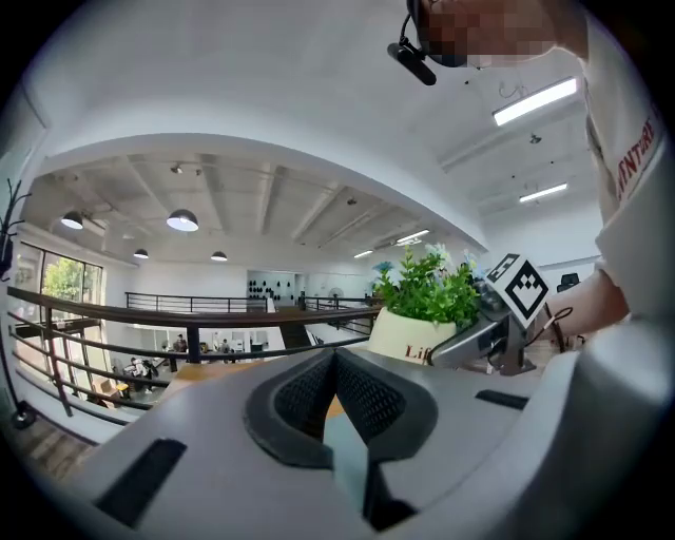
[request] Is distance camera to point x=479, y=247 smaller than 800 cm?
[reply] yes
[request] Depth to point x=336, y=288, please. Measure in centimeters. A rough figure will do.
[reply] ~591 cm
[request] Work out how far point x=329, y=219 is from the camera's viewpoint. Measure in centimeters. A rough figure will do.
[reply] ~502 cm
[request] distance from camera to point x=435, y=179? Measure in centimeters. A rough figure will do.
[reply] ~224 cm
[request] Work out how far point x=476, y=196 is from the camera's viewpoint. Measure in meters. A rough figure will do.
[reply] ~3.20 m
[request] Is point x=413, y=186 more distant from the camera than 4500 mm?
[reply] no
